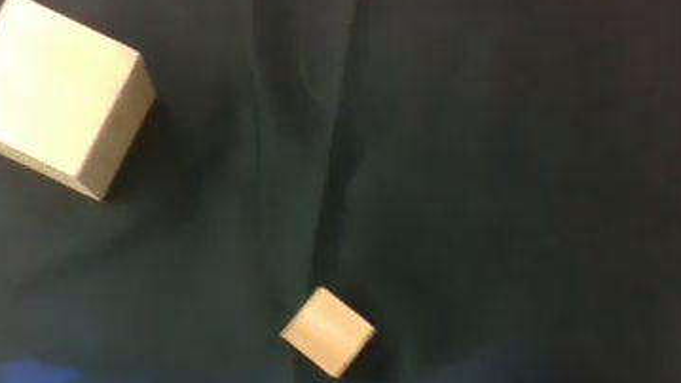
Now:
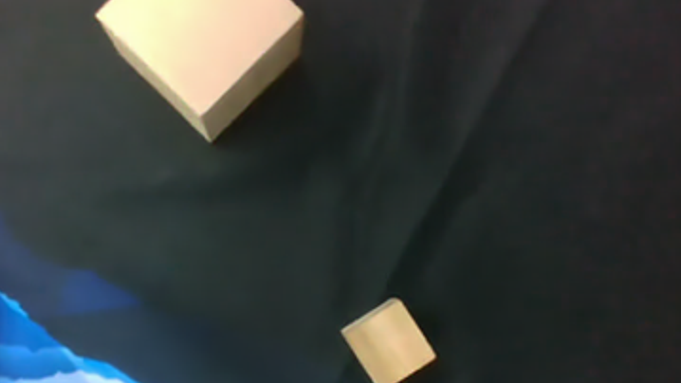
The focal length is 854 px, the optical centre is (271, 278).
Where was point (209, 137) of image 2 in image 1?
[96, 196]
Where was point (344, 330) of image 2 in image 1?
[283, 333]
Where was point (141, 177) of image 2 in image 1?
[46, 255]
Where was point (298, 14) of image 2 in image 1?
[134, 55]
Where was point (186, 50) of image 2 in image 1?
[42, 121]
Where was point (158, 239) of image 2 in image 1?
[81, 308]
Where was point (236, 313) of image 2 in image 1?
[177, 353]
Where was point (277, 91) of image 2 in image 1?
[148, 134]
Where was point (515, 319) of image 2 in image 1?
[438, 270]
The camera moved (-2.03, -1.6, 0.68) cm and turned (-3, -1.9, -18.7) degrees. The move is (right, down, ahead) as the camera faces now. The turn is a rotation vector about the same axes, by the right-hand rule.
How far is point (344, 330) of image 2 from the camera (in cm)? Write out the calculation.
Match in image 1: (283, 333)
Lens distortion: small
With the camera's turn undone = (283, 333) rotated by (3, 1.9, 18.7) degrees = (300, 295)
Parallax in x = 300 - 344 = -44 px
Pixels from centre = 300 - 271 = 29 px
Depth = (focal length · move right - pixels from centre · move ahead) / parallax = (854 · (-2.03) - 29 · 0.68) / (-44) = (-1733.62 - 19.72) / (-44) = -1753.34 / (-44) = 39.8 cm
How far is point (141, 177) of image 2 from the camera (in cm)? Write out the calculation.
Match in image 1: (46, 255)
Lens distortion: small
With the camera's turn undone = (46, 255) rotated by (3, 1.9, 18.7) degrees = (101, 145)
Parallax in x = 101 - 141 = -40 px
Pixels from centre = 101 - 271 = -170 px
Depth = (focal length · move right - pixels from centre · move ahead) / parallax = (854 · (-2.03) - (-170) · 0.68) / (-40) = (-1733.62 - (-115.6)) / (-40) = -1618.02 / (-40) = 40.5 cm
